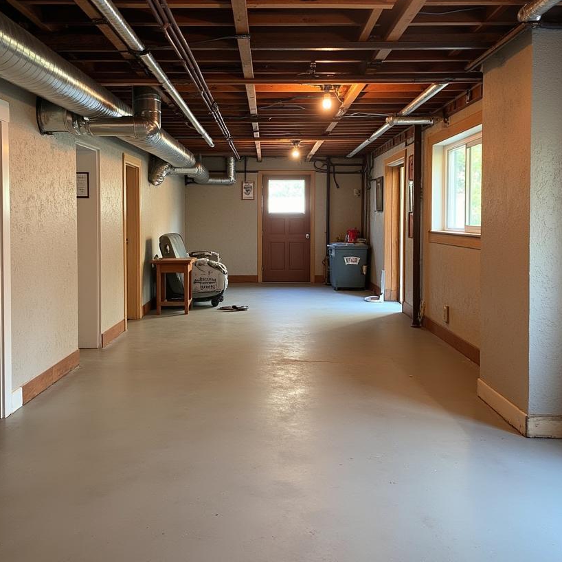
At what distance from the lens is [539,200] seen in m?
3.42

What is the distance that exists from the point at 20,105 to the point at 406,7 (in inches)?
102

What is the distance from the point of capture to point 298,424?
3.70 m

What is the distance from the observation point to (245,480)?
2.89 meters

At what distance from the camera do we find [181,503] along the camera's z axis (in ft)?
8.69

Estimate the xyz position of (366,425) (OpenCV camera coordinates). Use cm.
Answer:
(53, 89, 369)

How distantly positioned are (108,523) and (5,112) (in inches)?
102

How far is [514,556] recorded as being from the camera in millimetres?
2276

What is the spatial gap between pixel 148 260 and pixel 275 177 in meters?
4.26

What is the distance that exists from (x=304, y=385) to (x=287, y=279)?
7276mm

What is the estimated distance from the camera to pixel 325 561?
2.22 metres

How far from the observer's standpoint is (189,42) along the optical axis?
3672 millimetres

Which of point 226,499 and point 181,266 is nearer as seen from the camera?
point 226,499

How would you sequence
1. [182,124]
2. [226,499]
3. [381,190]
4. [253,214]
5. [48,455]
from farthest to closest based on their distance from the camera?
[253,214] → [381,190] → [182,124] → [48,455] → [226,499]

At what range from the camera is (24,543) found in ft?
7.60

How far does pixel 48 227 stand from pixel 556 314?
11.7 feet

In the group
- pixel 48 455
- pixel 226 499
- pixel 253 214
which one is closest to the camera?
pixel 226 499

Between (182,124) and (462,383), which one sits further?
(182,124)

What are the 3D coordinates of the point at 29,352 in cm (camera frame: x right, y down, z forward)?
(-180, 51, 416)

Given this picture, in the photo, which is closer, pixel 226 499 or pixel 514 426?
pixel 226 499

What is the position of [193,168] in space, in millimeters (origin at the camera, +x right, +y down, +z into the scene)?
(-1351, -1733, 8922)

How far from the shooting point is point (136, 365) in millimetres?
5197

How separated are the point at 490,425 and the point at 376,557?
5.71 feet
